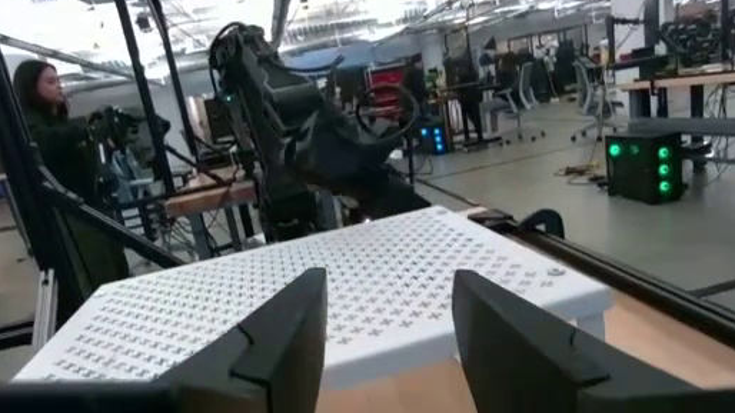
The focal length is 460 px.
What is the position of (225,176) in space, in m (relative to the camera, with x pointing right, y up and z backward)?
(-0.675, 0.142, -2.177)

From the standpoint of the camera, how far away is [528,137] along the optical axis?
5.787m

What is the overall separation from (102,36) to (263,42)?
459.4cm

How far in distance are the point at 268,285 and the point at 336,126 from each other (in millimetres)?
268

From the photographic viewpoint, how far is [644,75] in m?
3.680

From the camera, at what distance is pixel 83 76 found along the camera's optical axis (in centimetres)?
437.5

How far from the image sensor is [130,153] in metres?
2.257

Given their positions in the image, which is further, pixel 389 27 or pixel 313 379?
pixel 389 27

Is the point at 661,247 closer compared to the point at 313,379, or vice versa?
the point at 313,379

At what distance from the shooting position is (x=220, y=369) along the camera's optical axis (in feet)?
0.199

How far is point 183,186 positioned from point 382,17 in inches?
147.83

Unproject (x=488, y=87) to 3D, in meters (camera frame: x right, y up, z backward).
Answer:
(1.423, 1.403, -5.542)

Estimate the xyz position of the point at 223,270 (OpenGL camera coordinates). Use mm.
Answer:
(-117, -52, -373)

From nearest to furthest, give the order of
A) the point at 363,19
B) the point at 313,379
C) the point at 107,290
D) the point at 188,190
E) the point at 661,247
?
the point at 313,379
the point at 107,290
the point at 188,190
the point at 661,247
the point at 363,19

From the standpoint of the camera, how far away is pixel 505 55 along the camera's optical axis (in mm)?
5551

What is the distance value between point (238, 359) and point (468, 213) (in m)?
0.896

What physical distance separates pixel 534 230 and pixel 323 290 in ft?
2.280

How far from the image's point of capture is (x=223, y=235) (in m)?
3.061

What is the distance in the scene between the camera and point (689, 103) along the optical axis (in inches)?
141.48

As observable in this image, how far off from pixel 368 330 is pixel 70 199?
62.5 cm

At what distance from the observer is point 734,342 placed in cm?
40.9

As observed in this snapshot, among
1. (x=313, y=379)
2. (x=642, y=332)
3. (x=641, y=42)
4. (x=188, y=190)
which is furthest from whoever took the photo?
(x=641, y=42)

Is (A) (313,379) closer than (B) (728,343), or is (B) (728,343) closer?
(A) (313,379)
